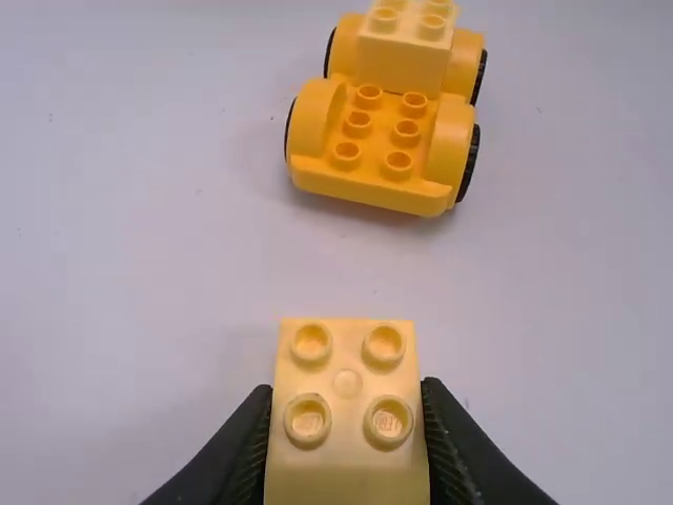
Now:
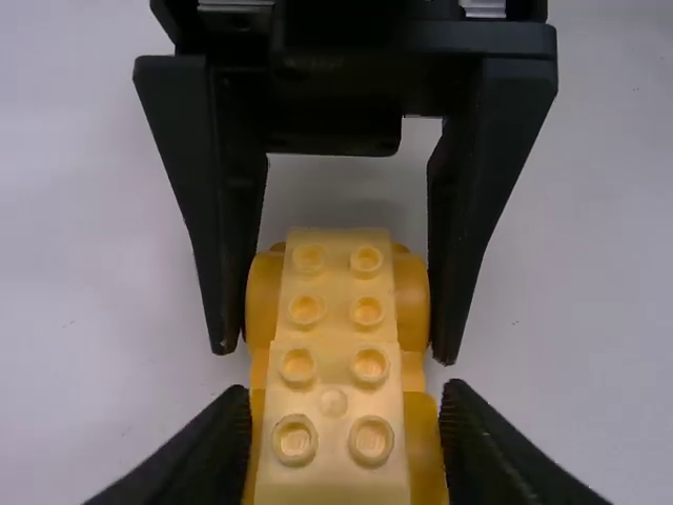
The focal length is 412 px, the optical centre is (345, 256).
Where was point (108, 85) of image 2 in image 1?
out of view
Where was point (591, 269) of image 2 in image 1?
[623, 104]
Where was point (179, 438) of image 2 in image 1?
on the gripper
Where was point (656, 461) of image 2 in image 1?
[641, 213]
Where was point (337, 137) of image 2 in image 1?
moved
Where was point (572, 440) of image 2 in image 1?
[574, 189]
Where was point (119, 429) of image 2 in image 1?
[224, 118]
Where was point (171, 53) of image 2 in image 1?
out of view
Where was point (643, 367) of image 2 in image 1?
[650, 164]
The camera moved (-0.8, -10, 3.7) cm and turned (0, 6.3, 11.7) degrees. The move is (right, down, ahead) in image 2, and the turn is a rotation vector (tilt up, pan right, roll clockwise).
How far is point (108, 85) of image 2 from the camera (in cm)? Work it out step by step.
Match in image 1: out of view, so can't triangulate
Depth ≈ 23.5 cm
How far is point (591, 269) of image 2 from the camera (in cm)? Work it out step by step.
Match in image 1: (623, 104)
Lens distortion: small
Corrected for the turn = (623, 104) rotated by (0, -6.3, -11.7) degrees = (528, 67)
Parallax in y = 67 - 269 = -202 px
Pixels from centre = 67 - 256 = -189 px
Depth = (focal length · move down - pixels from centre · move ahead) / parallax = (412 · (-10) - (-189) · 3.7) / (-202) = (-4120 - (-699.3)) / (-202) = -3420.7 / (-202) = 16.9 cm
